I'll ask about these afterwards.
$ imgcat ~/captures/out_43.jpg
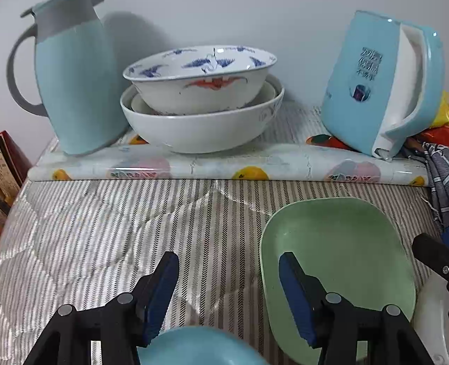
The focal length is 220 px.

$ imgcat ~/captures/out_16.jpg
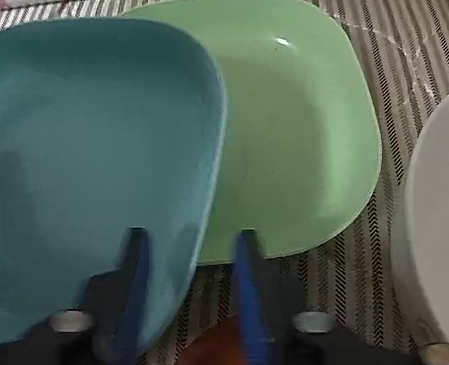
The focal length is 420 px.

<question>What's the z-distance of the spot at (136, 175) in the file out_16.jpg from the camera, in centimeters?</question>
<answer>The spot at (136, 175) in the file out_16.jpg sits 15.8 cm from the camera.</answer>
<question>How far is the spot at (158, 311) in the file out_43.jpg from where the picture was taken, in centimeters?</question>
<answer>Relative to the camera, the spot at (158, 311) in the file out_43.jpg sits at a depth of 7.6 cm.</answer>
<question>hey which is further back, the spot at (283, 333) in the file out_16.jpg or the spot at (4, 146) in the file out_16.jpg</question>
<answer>Looking at the spot at (283, 333) in the file out_16.jpg and the spot at (4, 146) in the file out_16.jpg, the one further back is the spot at (4, 146) in the file out_16.jpg.</answer>
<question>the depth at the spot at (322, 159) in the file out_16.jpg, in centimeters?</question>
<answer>The camera sees the spot at (322, 159) in the file out_16.jpg at a depth of 19.3 cm.</answer>
